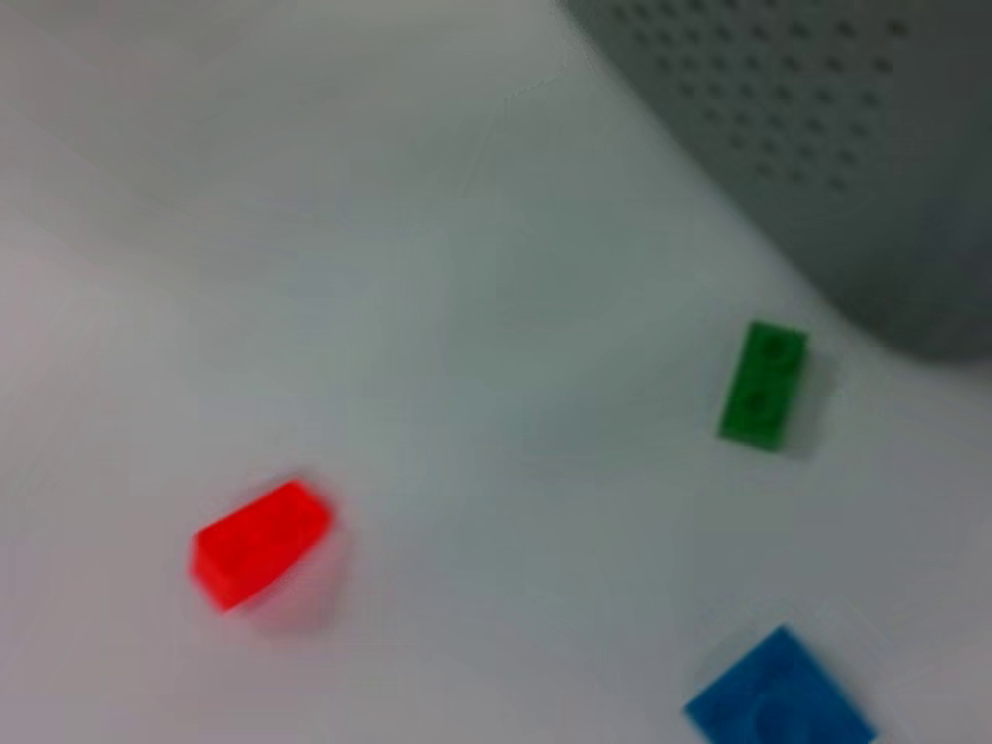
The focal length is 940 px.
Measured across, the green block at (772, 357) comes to 15 mm.
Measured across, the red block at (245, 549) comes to 21 mm.
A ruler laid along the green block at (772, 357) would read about 32 mm.
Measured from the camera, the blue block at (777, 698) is 229 mm away.
